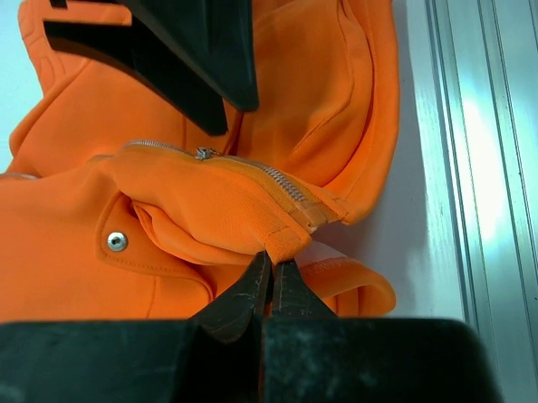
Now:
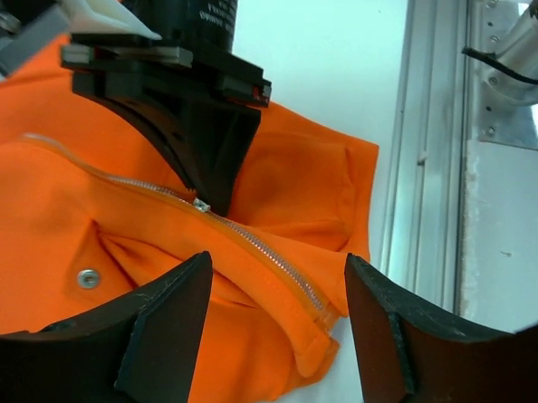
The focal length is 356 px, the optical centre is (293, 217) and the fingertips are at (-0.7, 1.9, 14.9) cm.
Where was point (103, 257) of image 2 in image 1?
[126, 218]
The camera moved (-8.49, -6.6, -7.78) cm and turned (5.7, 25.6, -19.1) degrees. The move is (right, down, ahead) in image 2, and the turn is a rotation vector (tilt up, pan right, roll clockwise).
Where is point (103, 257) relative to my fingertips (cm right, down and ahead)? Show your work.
Same point in image 1: (126, 218)
Lens distortion: small
Without the rotation = (126, 218) rotated by (-5.7, -25.6, 19.1) degrees = (-129, 150)
Shift in x = -129 − 103 = -232 px
Pixels from centre = -129 − 293 = -422 px
Depth = (focal length × move right − pixels from centre × move ahead) / shift = (356 × (-8.49) − (-422) × (-7.78)) / (-232) = (-3022.44 − 3283.16) / (-232) = -6305.6 / (-232) = 27.2 cm
Right of the camera = (x − centre x) × depth / focal length = (103 − 293) × 27.2 / 356 = -14.5 cm
Down from the camera = (y − centre y) × depth / focal length = (257 − 217) × 27.2 / 356 = 3.1 cm
Offset = (right, down, depth) − fingertips = (-14.5, 3.1, 27.2) − (-0.7, 1.9, 14.9) = (-13.8, 1.2, 12.3) cm
Between the fingers? no
